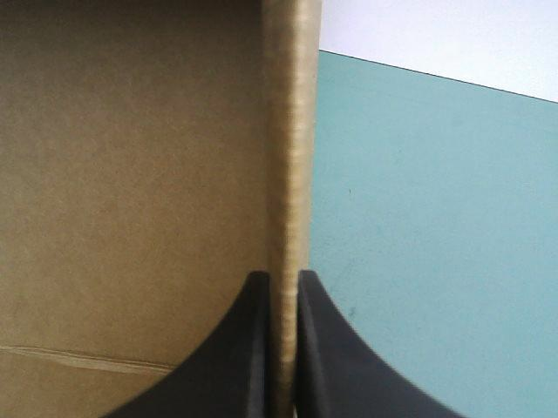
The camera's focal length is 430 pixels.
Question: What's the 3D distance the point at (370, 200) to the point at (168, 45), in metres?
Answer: 0.390

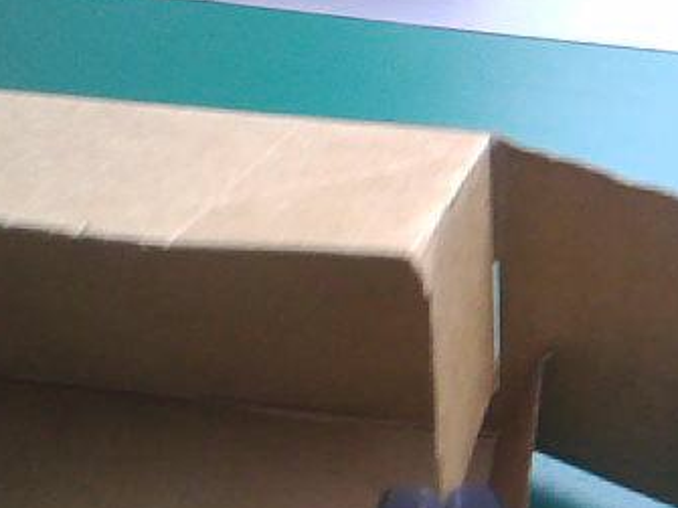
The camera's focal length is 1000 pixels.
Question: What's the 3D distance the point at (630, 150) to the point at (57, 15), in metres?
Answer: 0.410

